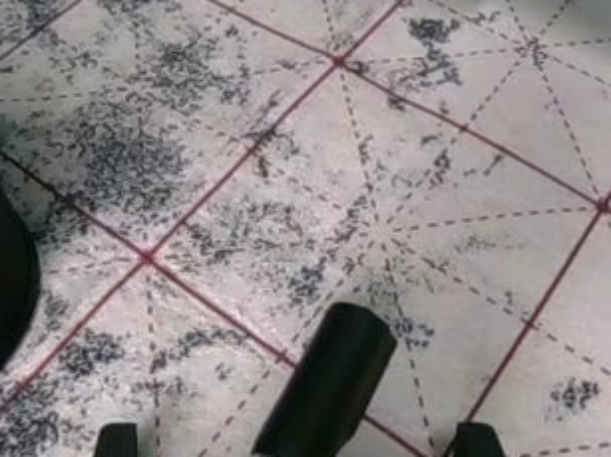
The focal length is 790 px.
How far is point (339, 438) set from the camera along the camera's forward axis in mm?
191

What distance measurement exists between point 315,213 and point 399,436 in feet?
0.232

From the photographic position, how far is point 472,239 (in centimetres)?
23.6

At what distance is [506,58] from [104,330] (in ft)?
0.545

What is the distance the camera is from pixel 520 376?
213mm

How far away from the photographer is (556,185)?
0.248 meters

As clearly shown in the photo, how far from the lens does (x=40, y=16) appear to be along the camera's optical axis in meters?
0.281

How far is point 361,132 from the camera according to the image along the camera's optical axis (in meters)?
0.256

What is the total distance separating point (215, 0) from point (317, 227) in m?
0.107

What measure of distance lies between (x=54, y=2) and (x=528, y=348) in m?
0.205

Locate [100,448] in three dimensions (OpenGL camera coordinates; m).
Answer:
(-0.040, -0.043, -0.151)

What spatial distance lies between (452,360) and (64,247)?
0.378 feet

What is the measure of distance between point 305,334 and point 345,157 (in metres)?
0.063

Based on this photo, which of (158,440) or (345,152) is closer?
(158,440)

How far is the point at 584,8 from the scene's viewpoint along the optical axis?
293mm

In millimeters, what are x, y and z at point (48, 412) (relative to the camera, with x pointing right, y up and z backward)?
(-67, -48, -201)

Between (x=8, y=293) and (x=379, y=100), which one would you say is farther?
(x=379, y=100)

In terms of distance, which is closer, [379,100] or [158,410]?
[158,410]

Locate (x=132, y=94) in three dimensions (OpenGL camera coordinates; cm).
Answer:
(-5.9, 4.6, -26.2)

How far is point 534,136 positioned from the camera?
25.8cm

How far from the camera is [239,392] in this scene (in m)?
0.207
